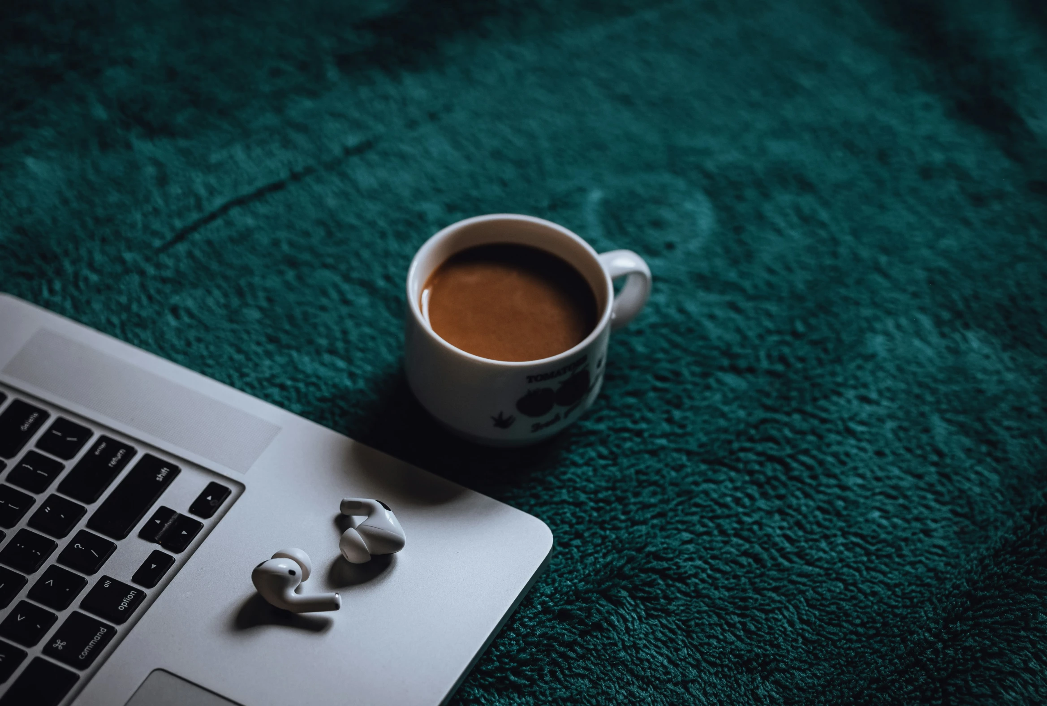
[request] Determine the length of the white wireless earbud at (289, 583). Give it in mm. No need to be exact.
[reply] 31 millimetres
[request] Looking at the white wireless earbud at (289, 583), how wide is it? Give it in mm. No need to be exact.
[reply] 21 millimetres
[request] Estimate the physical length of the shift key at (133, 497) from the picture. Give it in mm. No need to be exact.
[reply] 35 millimetres
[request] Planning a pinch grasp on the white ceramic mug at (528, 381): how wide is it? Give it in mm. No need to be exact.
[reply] 90 millimetres
